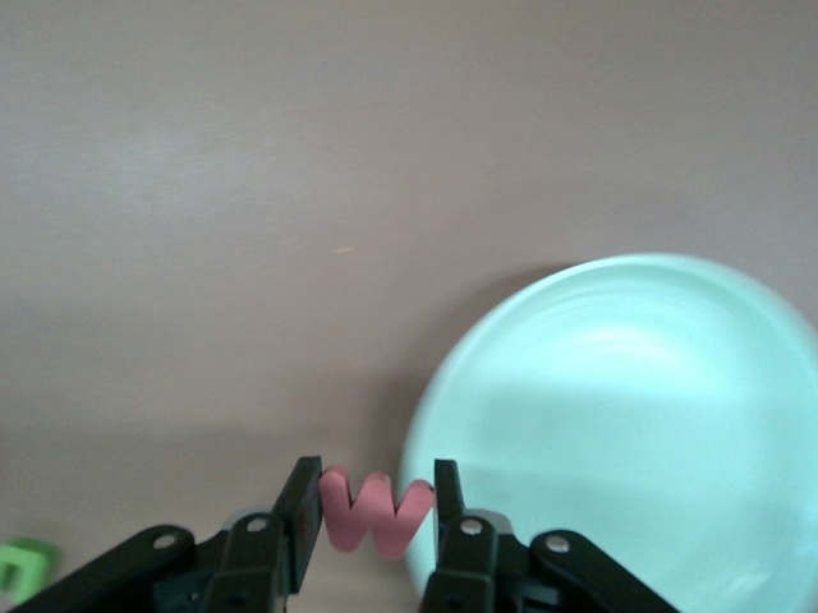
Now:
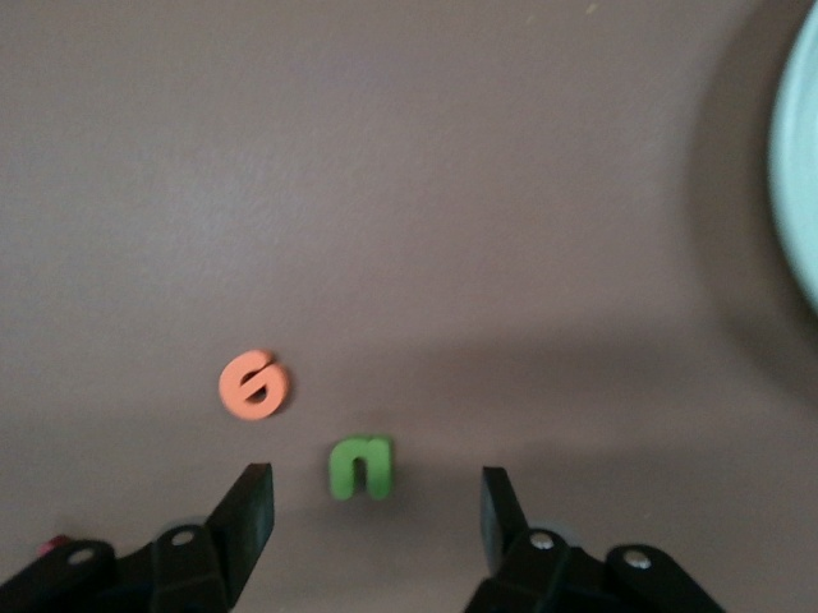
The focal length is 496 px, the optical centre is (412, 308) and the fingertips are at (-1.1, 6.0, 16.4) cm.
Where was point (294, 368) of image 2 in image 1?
out of view
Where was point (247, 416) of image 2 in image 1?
out of view
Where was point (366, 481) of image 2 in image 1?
[15, 586]
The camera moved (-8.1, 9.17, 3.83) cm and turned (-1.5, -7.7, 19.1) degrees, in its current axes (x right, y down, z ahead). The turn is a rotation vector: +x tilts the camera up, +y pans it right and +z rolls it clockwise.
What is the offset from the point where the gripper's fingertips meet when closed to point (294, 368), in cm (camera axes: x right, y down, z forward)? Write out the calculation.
In image 1: out of view, so can't triangulate
Estimated depth ≈ 19.9 cm
Right of the camera = (x - centre x) × depth / focal length = (294 - 412) × 19.9 / 496 = -4.7 cm
Down from the camera = (y - centre y) × depth / focal length = (368 - 308) × 19.9 / 496 = 2.4 cm
From the fingertips = (right, down, depth) - fingertips = (-4.7, 2.4, 19.9) - (-1.1, 6.0, 16.4) = (-3.6, -3.6, 3.5) cm
Would closing now pinch that exact spot? no
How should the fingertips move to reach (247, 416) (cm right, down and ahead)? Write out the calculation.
In image 1: out of view, so can't triangulate
Estimated depth ≈ 19.3 cm
Right of the camera = (x - centre x) × depth / focal length = (247 - 412) × 19.3 / 496 = -6.4 cm
Down from the camera = (y - centre y) × depth / focal length = (416 - 308) × 19.3 / 496 = 4.2 cm
From the fingertips = (right, down, depth) - fingertips = (-6.4, 4.2, 19.3) - (-1.1, 6.0, 16.4) = (-5.3, -1.8, 2.9) cm
Would closing now pinch that exact spot? no
